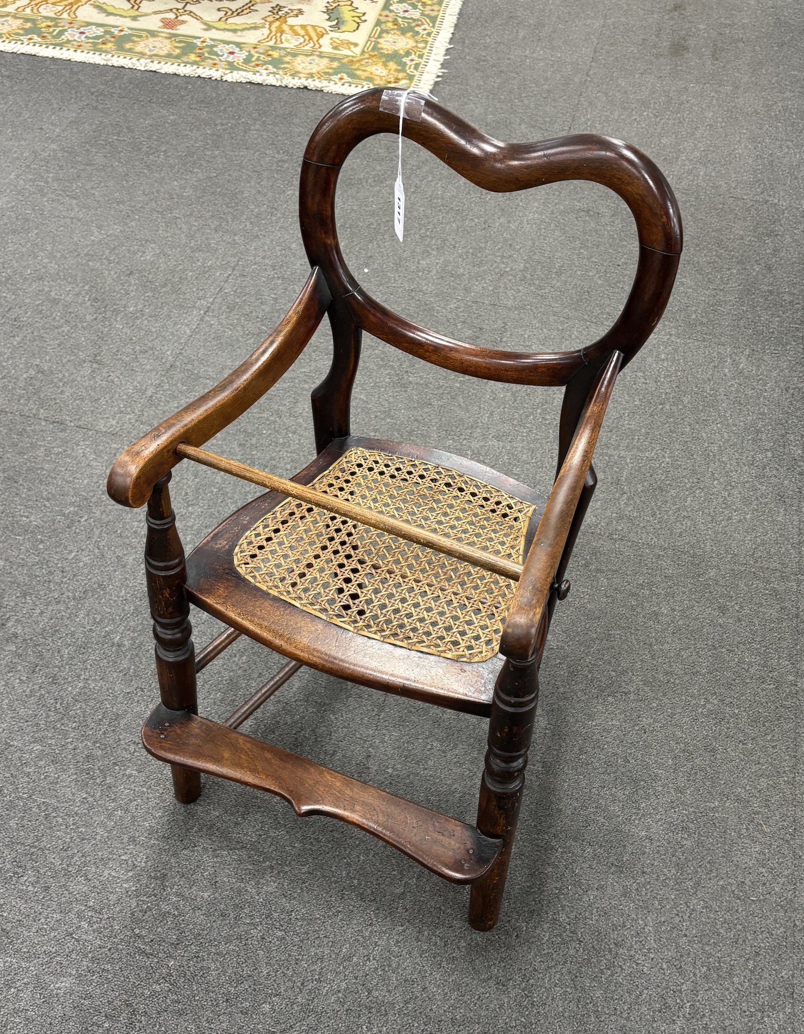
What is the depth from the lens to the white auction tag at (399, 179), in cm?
124.7
